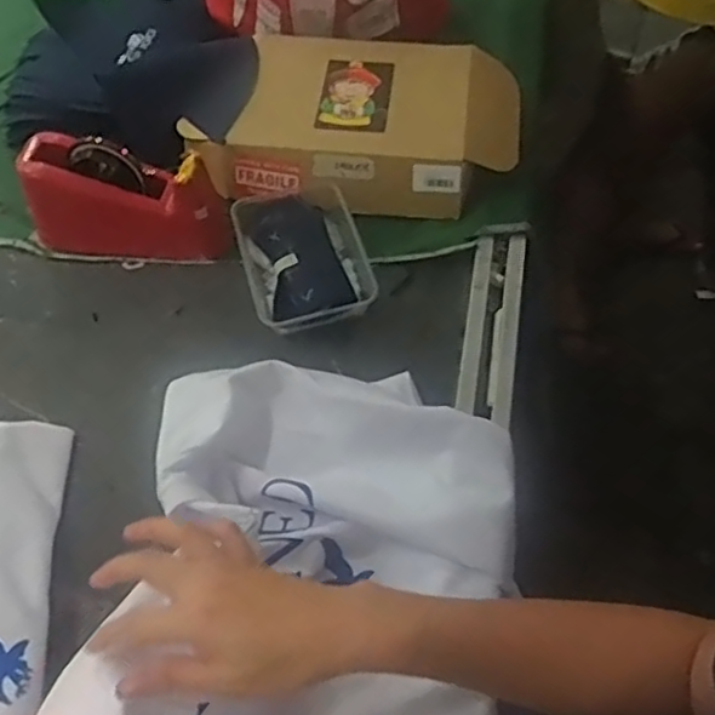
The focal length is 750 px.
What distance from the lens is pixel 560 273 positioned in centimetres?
162.9

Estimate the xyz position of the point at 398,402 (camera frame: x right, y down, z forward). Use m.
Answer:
(0.036, 0.041, 0.673)

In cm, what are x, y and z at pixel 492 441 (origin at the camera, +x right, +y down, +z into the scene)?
(11.7, 7.3, 65.5)

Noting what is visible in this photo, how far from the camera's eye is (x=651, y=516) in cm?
160.3

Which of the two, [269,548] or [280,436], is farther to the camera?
[280,436]

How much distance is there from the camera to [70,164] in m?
0.758

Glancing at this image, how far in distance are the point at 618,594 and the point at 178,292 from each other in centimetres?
123.3

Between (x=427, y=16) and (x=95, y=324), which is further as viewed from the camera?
(x=427, y=16)

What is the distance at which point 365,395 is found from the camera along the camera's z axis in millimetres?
673

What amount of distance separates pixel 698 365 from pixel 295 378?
45.75 inches

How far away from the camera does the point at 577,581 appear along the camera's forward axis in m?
1.607

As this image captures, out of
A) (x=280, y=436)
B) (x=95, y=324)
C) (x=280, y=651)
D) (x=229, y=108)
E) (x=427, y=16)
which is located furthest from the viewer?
(x=427, y=16)

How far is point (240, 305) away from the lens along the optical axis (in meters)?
0.752

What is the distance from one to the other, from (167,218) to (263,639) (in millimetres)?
486

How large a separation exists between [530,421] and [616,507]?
0.841ft

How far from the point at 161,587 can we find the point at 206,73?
0.623 metres

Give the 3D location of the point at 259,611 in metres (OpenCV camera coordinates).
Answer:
(-0.054, 0.140, 0.415)

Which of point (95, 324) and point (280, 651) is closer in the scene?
point (280, 651)

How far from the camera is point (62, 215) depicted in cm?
79.0

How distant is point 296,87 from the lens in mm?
853

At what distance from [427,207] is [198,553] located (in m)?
0.496

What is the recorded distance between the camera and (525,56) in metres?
1.322

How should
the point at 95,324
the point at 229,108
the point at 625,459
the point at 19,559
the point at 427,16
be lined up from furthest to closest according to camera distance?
the point at 625,459 → the point at 427,16 → the point at 229,108 → the point at 95,324 → the point at 19,559
